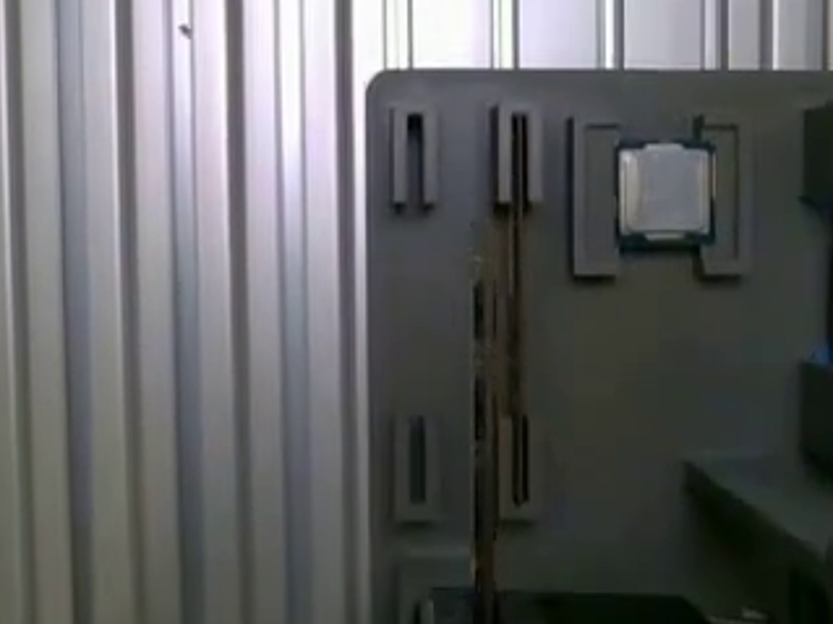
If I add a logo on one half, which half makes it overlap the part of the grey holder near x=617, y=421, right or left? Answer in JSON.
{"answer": "right"}
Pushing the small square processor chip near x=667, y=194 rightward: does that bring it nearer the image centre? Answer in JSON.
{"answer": "no"}
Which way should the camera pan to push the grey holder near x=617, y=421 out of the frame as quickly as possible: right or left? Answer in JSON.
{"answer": "left"}
